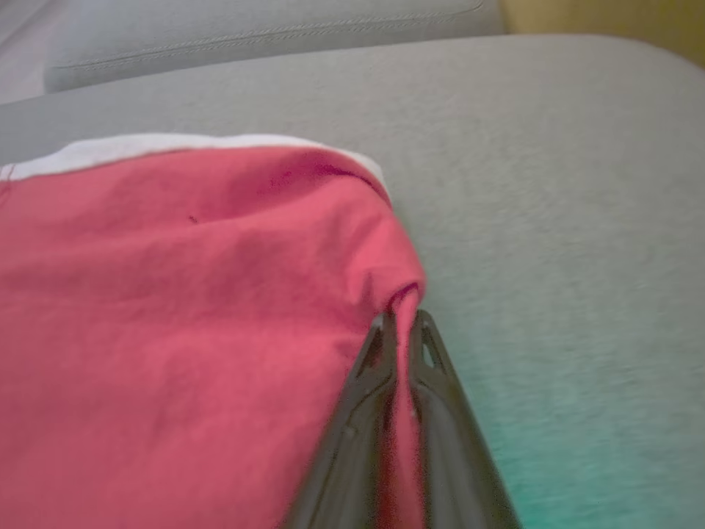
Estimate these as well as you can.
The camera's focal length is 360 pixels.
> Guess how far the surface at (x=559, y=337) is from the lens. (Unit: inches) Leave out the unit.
4.8
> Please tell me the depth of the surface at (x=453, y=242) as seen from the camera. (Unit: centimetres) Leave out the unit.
15.3
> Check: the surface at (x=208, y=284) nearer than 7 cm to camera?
No
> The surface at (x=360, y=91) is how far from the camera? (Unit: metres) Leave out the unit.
0.242
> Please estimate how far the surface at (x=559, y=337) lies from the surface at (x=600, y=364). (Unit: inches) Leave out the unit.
0.6
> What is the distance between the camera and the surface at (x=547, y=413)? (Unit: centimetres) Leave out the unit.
10.7
